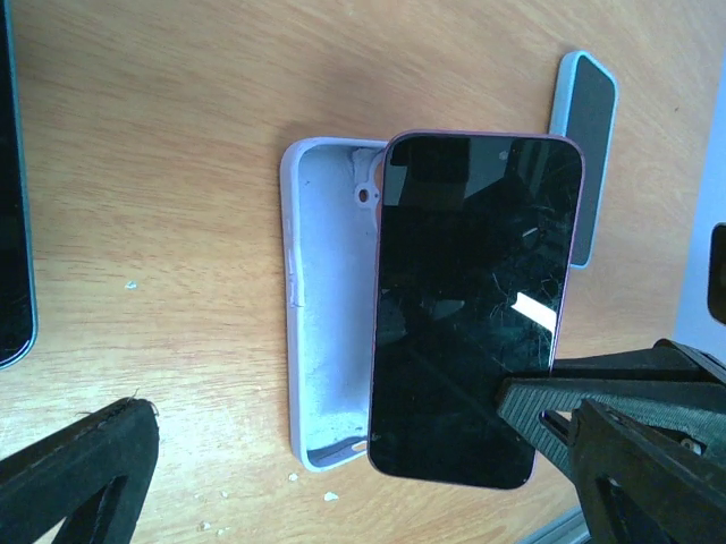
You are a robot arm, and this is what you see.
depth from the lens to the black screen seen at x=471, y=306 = 16.7 centimetres
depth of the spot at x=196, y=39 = 15.7 centimetres
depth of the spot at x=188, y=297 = 16.7 centimetres
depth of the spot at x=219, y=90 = 16.4 centimetres
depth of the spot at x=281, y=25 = 17.6 centimetres
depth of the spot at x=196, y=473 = 17.8 centimetres
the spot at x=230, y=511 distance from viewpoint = 19.0 centimetres
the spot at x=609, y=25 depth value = 35.1 centimetres
